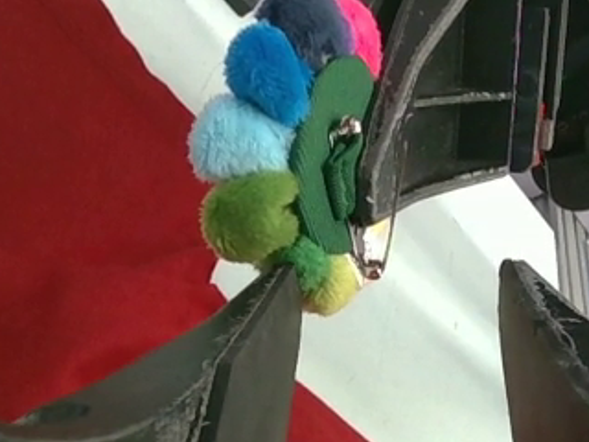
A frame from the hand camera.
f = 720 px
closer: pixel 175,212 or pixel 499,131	pixel 499,131
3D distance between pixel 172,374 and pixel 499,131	14.3cm
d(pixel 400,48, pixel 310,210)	5.4cm
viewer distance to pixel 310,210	13.7cm
